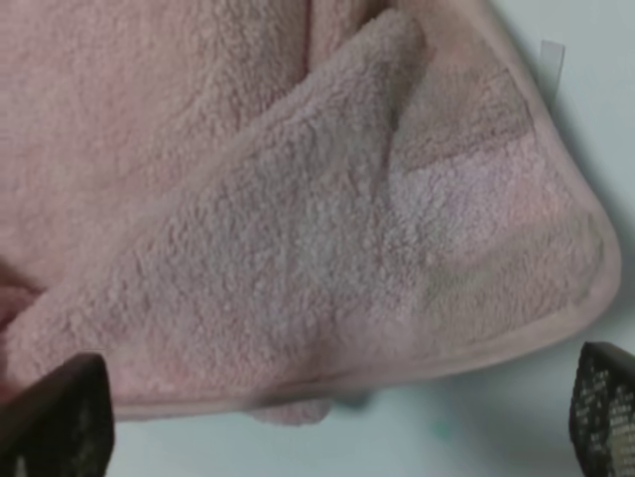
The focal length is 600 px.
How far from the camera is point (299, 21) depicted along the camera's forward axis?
18.7 centimetres

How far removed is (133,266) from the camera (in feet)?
0.567

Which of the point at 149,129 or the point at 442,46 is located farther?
the point at 442,46

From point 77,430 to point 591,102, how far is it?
0.185 meters

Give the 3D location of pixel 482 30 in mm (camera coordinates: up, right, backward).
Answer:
(65, 51, -191)

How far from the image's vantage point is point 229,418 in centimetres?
24.4

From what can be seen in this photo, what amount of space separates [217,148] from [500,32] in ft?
0.311

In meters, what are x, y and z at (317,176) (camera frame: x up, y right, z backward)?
(0.018, -0.001, -0.175)

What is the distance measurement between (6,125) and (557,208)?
16.2 centimetres

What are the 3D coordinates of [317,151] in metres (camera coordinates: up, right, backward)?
(0.025, -0.001, -0.173)

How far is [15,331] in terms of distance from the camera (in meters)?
0.183

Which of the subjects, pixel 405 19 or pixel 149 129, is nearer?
pixel 149 129

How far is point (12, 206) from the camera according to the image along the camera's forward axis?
0.618 ft

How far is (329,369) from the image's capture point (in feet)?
0.598

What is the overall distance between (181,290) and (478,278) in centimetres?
8.6

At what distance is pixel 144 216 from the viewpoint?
176mm

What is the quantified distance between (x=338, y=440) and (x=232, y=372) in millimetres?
77

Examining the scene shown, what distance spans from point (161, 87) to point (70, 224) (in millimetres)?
53

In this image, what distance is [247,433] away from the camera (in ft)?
0.799

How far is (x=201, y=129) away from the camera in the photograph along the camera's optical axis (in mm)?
171

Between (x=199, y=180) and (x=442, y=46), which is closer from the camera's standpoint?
(x=199, y=180)
